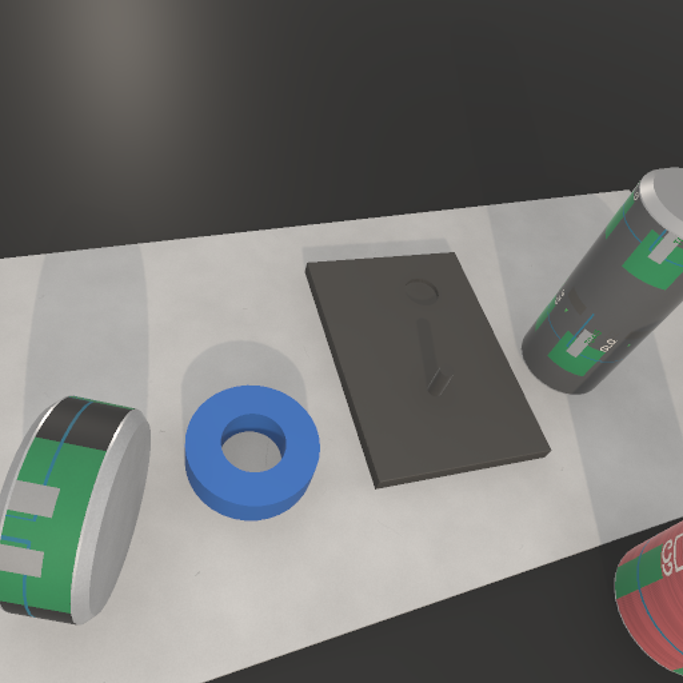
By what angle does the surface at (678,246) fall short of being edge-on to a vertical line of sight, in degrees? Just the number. 0
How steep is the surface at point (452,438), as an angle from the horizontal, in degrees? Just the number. 0
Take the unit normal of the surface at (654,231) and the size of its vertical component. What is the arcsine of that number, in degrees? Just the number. 0
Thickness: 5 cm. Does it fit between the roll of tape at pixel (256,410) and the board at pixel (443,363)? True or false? False
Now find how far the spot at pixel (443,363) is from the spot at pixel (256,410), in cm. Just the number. 12
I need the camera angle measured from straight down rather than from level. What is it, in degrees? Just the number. 38
